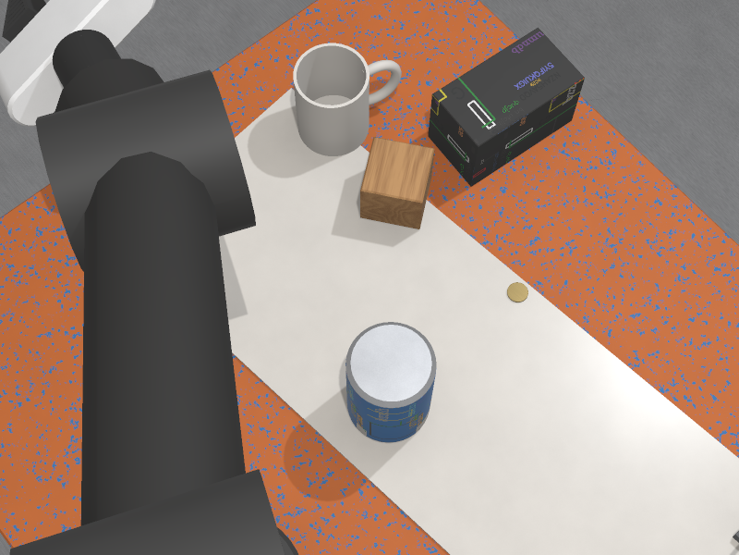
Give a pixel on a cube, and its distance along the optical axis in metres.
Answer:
[396, 182], 1.112 metres

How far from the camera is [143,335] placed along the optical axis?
1.875ft

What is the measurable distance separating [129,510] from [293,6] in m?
1.714

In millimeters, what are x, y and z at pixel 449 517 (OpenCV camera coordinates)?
(69, 206, 1049)

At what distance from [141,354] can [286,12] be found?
1626 mm

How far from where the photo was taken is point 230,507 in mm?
480

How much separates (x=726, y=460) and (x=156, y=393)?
0.676 metres

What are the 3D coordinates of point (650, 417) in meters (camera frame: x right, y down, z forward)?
(0.251, 0.125, 1.086)

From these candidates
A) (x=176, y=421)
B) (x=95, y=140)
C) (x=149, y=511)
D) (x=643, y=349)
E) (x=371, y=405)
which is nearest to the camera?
(x=149, y=511)

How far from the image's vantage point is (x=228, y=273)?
1.139m

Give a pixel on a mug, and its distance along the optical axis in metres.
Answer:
(333, 86), 1.197 metres

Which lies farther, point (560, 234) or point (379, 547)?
point (560, 234)

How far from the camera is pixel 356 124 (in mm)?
1149

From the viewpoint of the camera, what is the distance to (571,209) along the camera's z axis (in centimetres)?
117.0

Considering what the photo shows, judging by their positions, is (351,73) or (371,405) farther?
(351,73)

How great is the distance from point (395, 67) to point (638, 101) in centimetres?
99.6

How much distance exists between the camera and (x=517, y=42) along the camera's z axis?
115.2 centimetres

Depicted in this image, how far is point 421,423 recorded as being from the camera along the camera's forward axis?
3.486 feet

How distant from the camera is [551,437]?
42.45 inches
